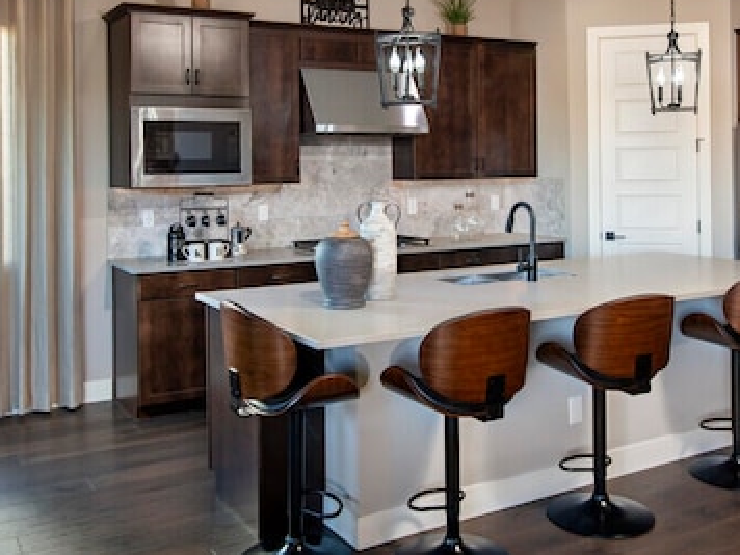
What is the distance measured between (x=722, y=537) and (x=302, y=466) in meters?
1.56

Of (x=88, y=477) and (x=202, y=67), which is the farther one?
(x=202, y=67)

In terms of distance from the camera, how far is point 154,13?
5261 millimetres

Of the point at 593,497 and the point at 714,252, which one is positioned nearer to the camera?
the point at 593,497

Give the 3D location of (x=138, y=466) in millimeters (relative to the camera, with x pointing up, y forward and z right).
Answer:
(-879, 4375, -1076)

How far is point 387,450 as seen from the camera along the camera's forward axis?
3.42 m

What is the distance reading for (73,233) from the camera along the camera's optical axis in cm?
543

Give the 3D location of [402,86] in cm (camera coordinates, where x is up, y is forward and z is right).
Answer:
(74, 355, 13)

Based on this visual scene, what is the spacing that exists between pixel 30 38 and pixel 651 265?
3.60 metres

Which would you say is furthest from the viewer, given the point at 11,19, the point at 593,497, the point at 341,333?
the point at 11,19

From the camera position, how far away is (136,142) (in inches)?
208

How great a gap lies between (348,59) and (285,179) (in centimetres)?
91

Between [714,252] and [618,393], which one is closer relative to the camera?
[618,393]

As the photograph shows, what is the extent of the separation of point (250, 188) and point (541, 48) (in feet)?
8.02

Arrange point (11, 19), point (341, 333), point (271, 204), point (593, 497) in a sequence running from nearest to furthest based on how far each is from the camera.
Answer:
point (341, 333) → point (593, 497) → point (11, 19) → point (271, 204)

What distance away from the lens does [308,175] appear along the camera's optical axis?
623 cm

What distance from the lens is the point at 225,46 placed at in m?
5.47

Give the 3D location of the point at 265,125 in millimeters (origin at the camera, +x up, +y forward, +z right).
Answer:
(942, 5730, -649)

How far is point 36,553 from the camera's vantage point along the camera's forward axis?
11.2 ft

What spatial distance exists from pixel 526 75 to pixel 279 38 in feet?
6.52

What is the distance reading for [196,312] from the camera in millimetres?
5294

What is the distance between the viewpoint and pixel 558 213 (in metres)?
6.79

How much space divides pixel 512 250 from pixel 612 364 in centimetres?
312
